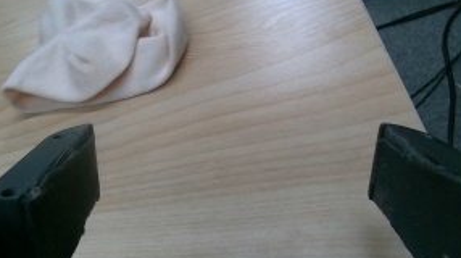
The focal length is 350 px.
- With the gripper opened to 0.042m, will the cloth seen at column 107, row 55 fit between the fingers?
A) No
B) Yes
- A)
